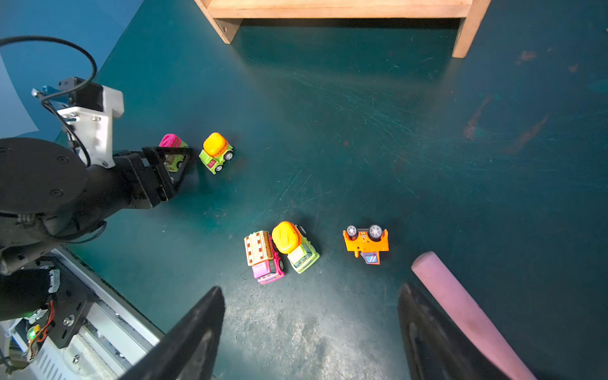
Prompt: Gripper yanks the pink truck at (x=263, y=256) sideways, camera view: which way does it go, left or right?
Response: right

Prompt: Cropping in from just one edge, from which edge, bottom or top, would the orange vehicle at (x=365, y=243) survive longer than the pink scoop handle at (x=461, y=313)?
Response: bottom

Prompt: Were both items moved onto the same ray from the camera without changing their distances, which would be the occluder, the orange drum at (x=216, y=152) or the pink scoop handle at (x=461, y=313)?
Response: the pink scoop handle

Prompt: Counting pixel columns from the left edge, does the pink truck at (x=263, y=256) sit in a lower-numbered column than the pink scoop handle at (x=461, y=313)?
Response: yes

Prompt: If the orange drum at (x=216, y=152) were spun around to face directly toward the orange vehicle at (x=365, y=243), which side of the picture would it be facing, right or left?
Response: right

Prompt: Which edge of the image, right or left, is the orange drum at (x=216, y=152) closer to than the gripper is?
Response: left

